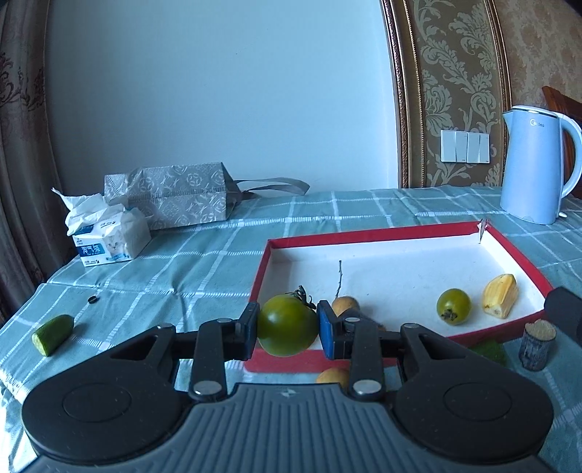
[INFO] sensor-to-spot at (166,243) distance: 0.48 m
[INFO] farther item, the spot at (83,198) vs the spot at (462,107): the spot at (462,107)
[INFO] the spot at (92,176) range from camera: 0.82 m
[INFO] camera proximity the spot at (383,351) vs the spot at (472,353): the spot at (472,353)
